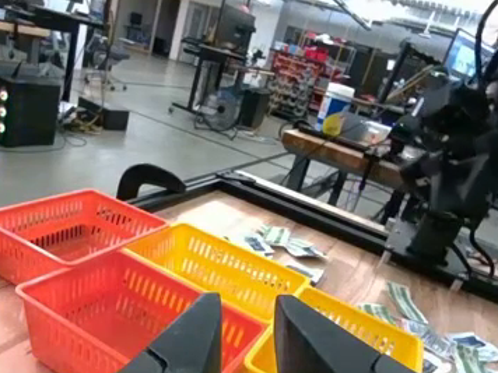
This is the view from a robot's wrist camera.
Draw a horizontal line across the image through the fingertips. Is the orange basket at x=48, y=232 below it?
No

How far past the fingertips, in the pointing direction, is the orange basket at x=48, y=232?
34.6 centimeters

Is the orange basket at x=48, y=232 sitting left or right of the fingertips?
Left

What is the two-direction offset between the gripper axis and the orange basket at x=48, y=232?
Left by 17.8 centimeters / down by 9.3 centimeters

